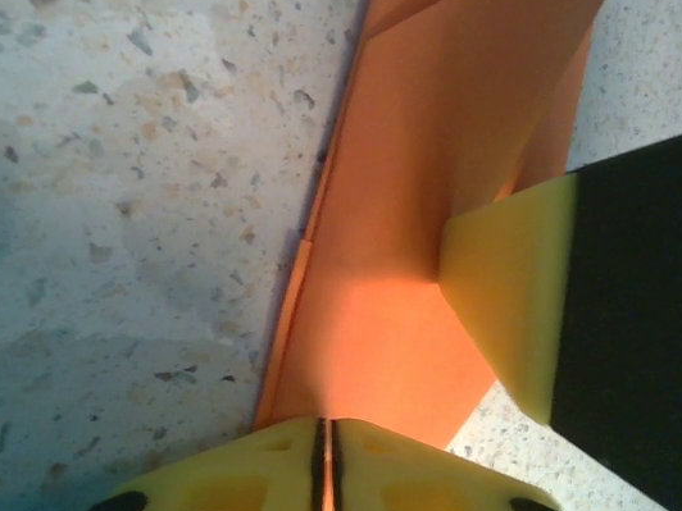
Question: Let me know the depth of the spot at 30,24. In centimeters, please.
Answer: around 5.9 cm

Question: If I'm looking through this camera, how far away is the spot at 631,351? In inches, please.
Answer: around 2.4 in

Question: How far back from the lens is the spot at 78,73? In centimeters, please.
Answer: around 6.3 cm

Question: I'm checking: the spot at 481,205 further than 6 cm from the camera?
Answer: yes

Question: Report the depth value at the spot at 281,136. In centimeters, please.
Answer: around 8.5 cm

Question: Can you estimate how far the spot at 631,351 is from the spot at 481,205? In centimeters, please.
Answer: around 5.7 cm

